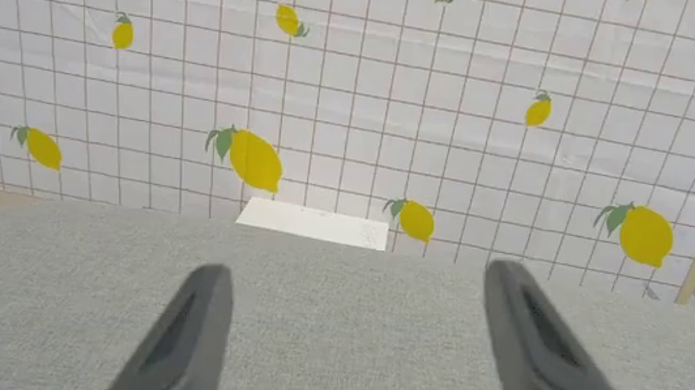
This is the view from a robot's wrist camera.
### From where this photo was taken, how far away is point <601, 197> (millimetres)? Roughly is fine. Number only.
927

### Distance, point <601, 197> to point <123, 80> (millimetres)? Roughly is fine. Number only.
715

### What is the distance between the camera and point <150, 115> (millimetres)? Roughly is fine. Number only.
951

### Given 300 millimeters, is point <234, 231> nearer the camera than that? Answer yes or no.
No

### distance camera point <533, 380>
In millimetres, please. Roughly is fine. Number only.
80

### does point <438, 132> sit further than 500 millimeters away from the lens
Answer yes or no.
Yes

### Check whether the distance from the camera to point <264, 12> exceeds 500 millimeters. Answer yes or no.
Yes

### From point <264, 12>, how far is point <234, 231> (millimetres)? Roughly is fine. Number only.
498

